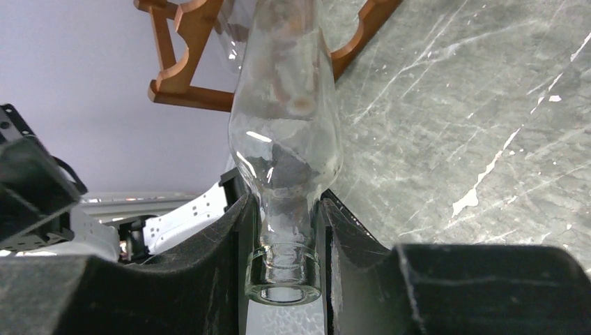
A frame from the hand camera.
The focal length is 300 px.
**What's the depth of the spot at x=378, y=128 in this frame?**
approximately 43.7 cm

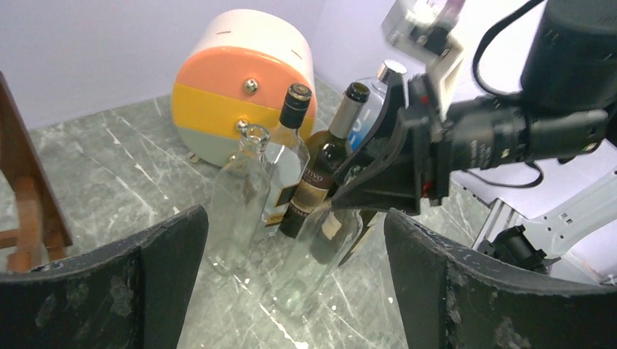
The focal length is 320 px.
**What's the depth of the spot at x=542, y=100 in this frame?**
approximately 21.2 cm

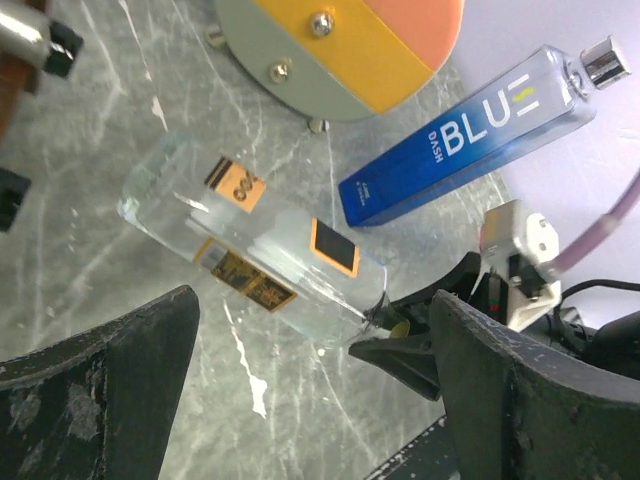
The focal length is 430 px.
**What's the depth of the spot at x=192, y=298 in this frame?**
approximately 14.4 cm

